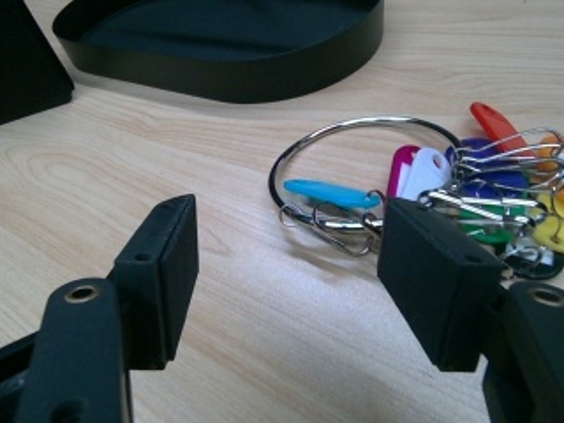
| depth of the surface at [416, 136] | 19.8 cm |
| more distant: the surface at [499, 249] or the surface at [13, 115] | The surface at [13, 115] |
| greater camera distance (the surface at [145, 289], the surface at [390, 367]) | The surface at [390, 367] |
| camera proximity the surface at [267, 76] vs the surface at [554, 187] | The surface at [554, 187] |
| 3D dist the surface at [499, 249] to the surface at [390, 367] | 5.9 cm |
